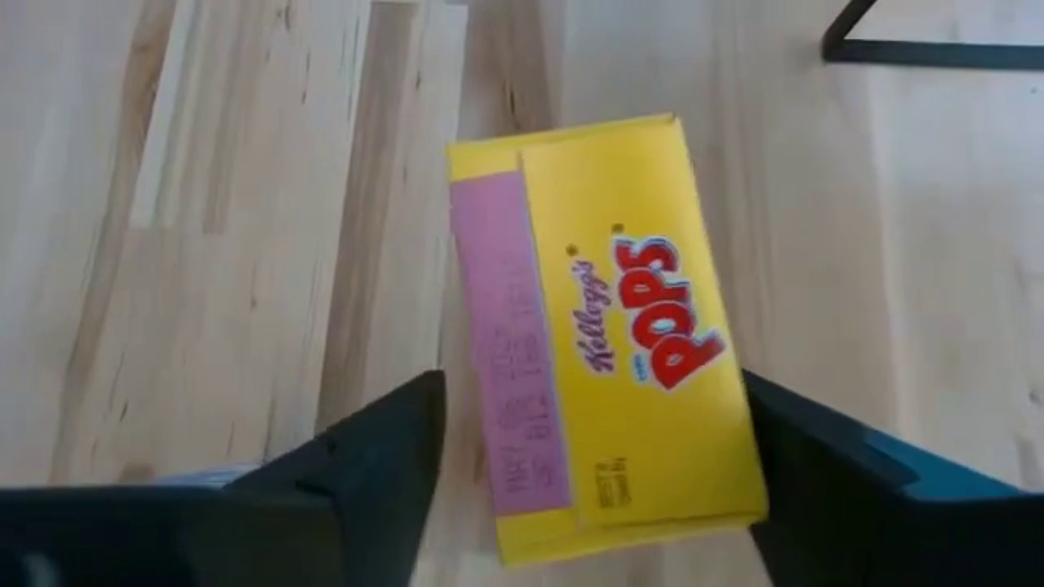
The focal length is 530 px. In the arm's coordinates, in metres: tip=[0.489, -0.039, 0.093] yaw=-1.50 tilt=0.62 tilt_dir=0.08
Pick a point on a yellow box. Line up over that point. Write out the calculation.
Yellow box: pixel (606, 383)
Where the gripper would land: (581, 384)
Gap right in the picture ≈ 0.002 m
Gap up in the picture ≈ -0.002 m
Picture right, in the arm's axes = (cos(yaw), sin(yaw)) = (cos(-1.50), sin(-1.50)) = (0.071, -0.997)
Picture up, in the arm's axes = (-sin(yaw), cos(yaw)) = (0.997, 0.071)
Move = gap right × picture right + gap up × picture up = 0.002 × (0.071, -0.997) + (-0.002) × (0.997, 0.071) = (-0.002, -0.002) m
Goal = tip + move = (0.489, -0.039) + (-0.002, -0.002) = (0.487, -0.041) m
Length of the move = √((-0.002)² + (-0.002)²) = 0.003 m
Lined up before the move (within 0.02 m)? 0.003 < 0.02, so yes
